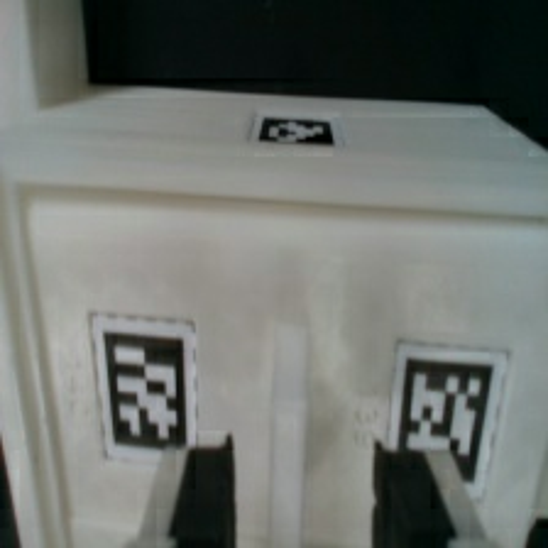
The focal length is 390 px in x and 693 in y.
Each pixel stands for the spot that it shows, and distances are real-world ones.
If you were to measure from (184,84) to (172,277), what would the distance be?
0.060 meters

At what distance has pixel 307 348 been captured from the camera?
0.088m

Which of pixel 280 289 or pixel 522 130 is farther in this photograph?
pixel 522 130

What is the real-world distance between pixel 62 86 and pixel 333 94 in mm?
88

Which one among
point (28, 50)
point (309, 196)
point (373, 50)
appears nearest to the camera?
point (309, 196)

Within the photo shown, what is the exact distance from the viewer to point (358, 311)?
0.289 ft

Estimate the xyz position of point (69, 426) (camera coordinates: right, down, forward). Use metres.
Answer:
(-0.054, 0.023, 0.100)

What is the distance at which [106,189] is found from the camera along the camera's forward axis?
85 millimetres

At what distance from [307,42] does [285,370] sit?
0.239 feet

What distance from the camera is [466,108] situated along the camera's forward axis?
0.423ft

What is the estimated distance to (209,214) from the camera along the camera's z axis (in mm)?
85

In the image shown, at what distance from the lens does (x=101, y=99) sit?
0.116 meters

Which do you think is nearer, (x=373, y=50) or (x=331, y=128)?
(x=331, y=128)

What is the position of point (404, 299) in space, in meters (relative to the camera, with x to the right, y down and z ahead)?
(0.028, 0.004, 0.087)

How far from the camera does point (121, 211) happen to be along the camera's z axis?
0.086m

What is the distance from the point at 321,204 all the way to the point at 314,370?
23 millimetres

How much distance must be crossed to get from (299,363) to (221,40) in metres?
0.076

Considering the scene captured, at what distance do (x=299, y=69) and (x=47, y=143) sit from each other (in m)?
0.077

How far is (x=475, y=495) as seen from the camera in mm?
98

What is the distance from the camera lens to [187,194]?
0.084 m

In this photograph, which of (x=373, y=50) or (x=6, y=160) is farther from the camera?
(x=373, y=50)

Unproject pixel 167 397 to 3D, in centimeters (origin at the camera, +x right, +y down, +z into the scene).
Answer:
(-2.7, 1.8, 9.6)

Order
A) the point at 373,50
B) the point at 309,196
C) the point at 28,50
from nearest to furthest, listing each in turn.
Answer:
the point at 309,196, the point at 28,50, the point at 373,50
